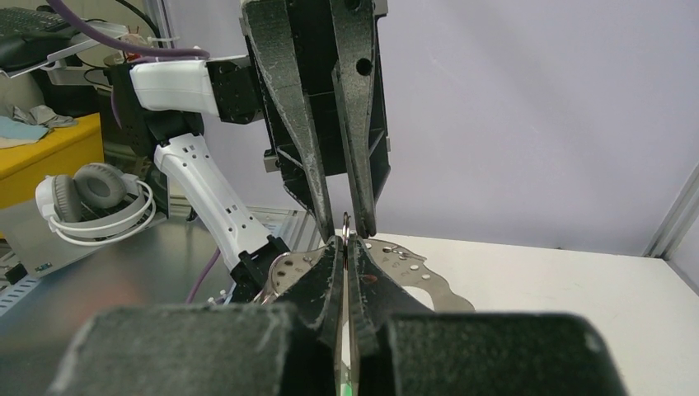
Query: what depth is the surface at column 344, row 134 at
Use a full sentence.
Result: The surface at column 344, row 134 is at a depth of 0.172 m.
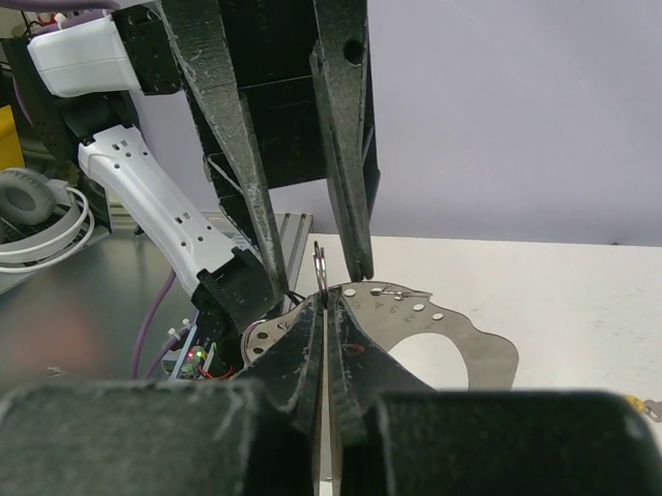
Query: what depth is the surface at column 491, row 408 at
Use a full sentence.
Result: The surface at column 491, row 408 is at a depth of 0.033 m.
